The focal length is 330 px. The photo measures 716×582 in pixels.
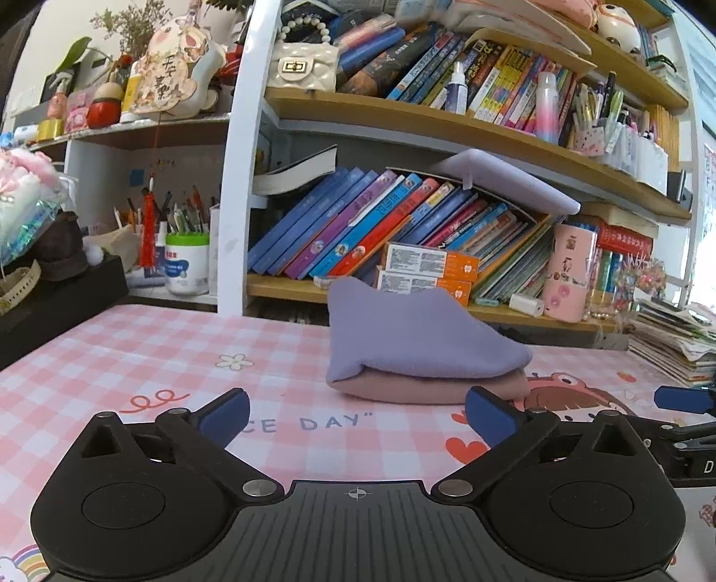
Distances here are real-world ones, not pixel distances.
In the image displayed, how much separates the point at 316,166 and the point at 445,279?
0.251m

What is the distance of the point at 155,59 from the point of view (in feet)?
1.102

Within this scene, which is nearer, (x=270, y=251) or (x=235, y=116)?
(x=235, y=116)

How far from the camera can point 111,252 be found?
464 mm

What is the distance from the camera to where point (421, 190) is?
1.660 feet

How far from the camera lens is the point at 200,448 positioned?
7.1cm

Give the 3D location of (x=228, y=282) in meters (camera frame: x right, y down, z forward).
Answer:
(-0.181, -0.036, 0.440)

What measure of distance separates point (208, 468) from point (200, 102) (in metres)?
0.513

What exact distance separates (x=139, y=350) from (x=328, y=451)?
24.3cm

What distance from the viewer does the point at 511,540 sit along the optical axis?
0.138 feet

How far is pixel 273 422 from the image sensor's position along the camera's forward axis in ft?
0.782

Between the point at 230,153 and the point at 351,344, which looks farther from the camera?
the point at 230,153

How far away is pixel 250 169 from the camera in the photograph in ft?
1.315

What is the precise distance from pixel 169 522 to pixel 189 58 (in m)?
0.533

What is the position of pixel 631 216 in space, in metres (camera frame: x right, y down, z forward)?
(0.587, -0.200, 0.522)

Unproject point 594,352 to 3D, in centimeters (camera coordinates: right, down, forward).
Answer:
(41.1, 7.6, 47.7)

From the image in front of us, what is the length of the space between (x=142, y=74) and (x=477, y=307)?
66.9 cm

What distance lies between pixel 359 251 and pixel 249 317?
0.199 meters

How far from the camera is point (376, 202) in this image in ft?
1.655

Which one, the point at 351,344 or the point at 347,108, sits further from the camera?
the point at 347,108

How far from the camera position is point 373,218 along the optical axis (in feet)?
1.677

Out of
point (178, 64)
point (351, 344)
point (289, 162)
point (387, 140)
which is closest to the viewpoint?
point (351, 344)

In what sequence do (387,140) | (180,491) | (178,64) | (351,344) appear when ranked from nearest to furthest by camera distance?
1. (180,491)
2. (351,344)
3. (178,64)
4. (387,140)
